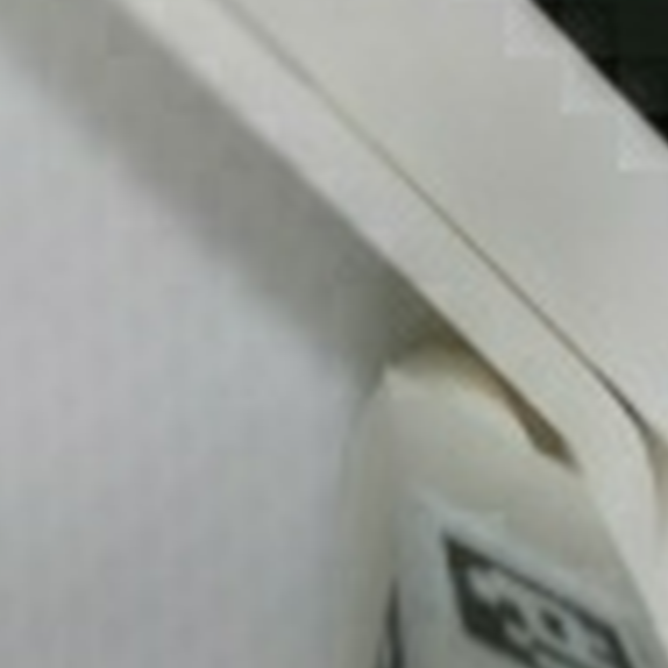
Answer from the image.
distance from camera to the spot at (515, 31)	15.4 centimeters
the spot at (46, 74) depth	18.0 centimeters
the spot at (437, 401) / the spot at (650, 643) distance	5.0 centimeters
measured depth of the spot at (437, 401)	15.7 centimeters
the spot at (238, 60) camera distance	15.4 centimeters
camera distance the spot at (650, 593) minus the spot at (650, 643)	4.9 centimeters
